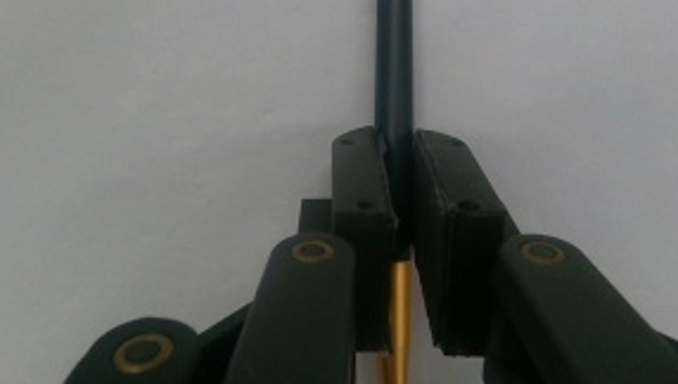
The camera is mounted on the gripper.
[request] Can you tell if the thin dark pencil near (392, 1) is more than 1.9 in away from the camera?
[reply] Yep
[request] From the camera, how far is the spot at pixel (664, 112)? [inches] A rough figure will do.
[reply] 4 in
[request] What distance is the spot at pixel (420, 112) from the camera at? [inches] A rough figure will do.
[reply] 4 in
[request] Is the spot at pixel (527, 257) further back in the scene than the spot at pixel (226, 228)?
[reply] Nope
